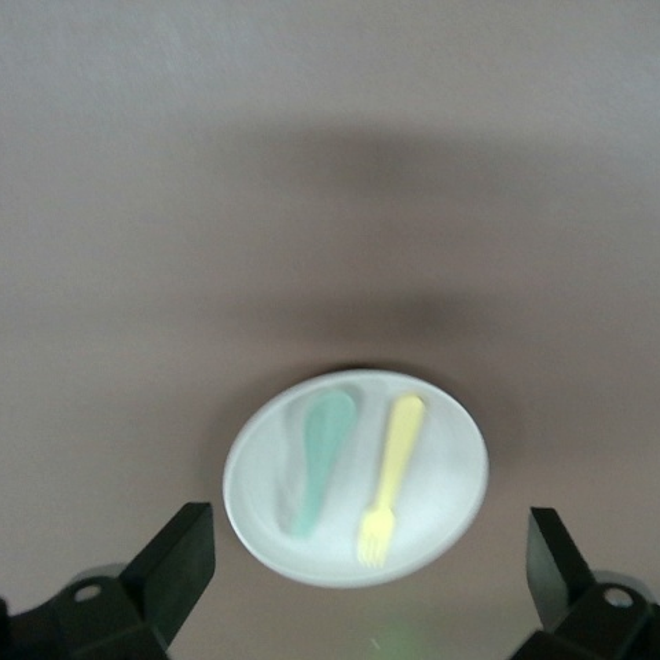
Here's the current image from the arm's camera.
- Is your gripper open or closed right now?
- My gripper is open.
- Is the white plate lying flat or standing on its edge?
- The white plate is lying flat.
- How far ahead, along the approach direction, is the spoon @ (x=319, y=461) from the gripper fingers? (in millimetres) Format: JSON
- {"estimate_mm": 237}
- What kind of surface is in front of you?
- It is a plain, smooth greyish-brown surface.
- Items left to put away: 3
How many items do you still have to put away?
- 3 items
